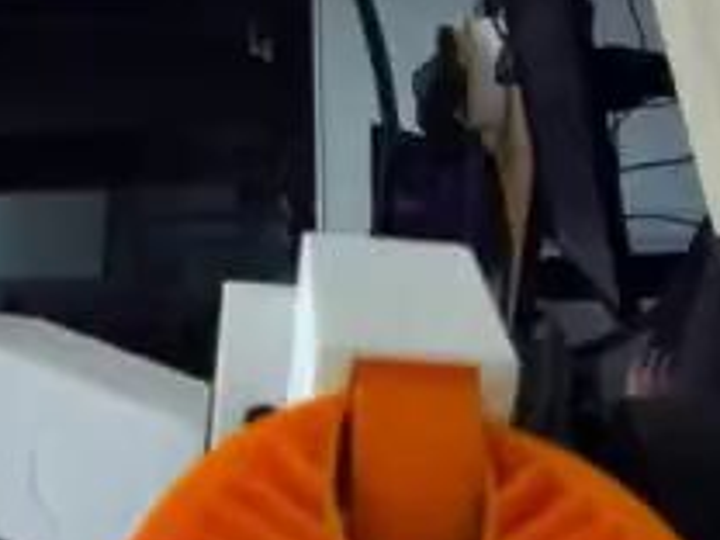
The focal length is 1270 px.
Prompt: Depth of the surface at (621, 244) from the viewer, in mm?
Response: Approximately 919mm.

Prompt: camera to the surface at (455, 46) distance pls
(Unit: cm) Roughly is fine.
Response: Looks like 224cm.

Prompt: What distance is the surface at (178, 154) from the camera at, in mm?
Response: 3799mm, roughly.

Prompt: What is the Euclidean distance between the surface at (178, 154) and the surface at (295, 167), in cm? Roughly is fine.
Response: It's about 35cm.

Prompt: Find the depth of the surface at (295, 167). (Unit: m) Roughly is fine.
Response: Looks like 3.77m.

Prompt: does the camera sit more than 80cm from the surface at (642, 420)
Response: no

